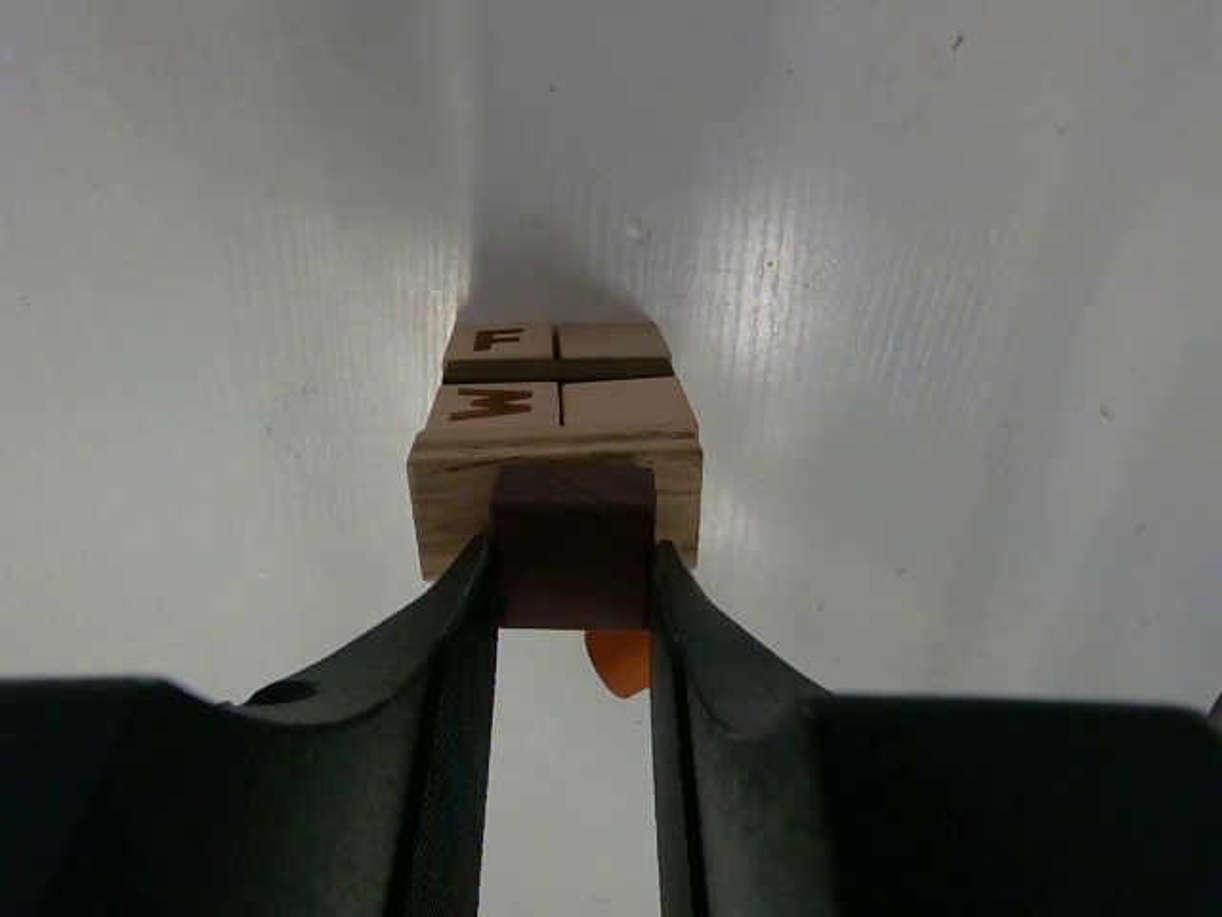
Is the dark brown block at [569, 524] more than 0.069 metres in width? No
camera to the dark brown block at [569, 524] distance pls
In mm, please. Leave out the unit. 133
